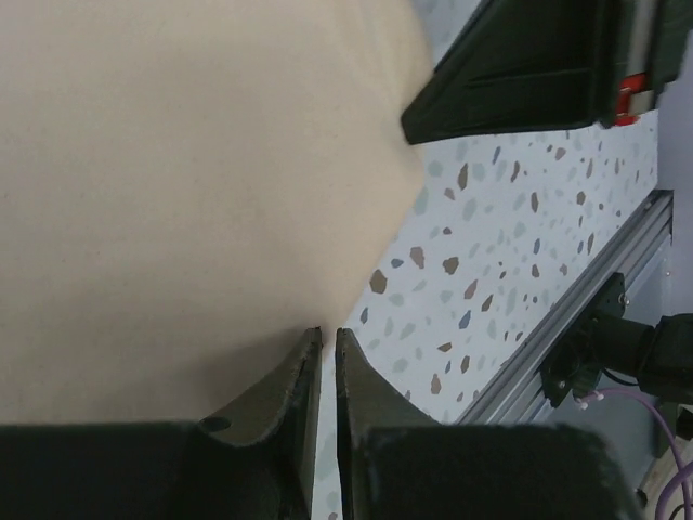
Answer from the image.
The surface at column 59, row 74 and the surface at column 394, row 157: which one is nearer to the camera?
the surface at column 59, row 74
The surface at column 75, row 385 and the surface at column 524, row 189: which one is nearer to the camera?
the surface at column 75, row 385
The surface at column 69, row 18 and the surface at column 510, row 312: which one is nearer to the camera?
the surface at column 69, row 18
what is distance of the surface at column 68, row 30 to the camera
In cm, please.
Somewhere near 12 cm.
